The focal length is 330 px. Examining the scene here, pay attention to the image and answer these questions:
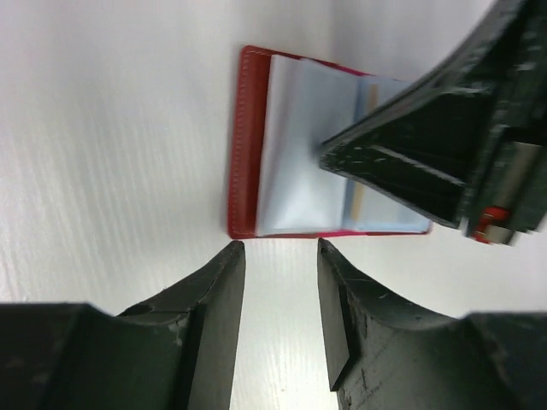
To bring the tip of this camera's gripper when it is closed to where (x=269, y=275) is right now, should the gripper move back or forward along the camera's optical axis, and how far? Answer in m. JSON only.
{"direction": "forward", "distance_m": 0.060}

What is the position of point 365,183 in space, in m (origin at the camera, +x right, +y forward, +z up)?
(0.047, 0.179, 0.012)

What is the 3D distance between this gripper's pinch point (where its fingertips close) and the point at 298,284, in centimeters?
7.9

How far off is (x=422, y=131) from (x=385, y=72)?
0.086 metres

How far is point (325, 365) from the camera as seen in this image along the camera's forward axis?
24.4cm

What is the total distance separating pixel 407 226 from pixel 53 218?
8.27 inches

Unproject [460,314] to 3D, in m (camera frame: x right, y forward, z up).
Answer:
(0.163, 0.295, -0.098)

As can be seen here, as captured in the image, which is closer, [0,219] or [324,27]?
[0,219]

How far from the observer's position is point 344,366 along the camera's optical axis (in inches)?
3.20

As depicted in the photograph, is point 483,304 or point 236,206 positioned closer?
point 236,206

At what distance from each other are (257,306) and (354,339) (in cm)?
14.6

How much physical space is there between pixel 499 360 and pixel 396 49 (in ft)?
0.730

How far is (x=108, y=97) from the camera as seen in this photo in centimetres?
15.6

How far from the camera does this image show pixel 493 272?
30.2 cm

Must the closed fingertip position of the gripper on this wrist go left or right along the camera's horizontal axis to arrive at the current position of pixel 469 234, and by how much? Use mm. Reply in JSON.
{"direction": "right", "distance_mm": 82}

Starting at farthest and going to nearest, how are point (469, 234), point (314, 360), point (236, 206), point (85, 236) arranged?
point (314, 360) → point (236, 206) → point (85, 236) → point (469, 234)

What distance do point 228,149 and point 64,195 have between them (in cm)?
8.3

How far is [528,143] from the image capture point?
0.372 ft

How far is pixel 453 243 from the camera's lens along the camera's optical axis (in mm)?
273

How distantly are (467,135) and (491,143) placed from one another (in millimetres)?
15

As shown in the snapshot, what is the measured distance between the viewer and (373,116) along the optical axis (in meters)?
0.164

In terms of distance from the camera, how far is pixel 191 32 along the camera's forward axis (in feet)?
0.540

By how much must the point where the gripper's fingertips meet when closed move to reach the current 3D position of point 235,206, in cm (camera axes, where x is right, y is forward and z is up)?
(-2.5, 4.1, 1.9)

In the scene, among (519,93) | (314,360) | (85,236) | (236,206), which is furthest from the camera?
(314,360)

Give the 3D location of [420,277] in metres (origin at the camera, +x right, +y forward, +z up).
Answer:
(0.114, 0.265, -0.057)

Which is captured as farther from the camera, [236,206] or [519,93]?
[236,206]

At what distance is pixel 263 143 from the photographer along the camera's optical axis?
0.190 meters
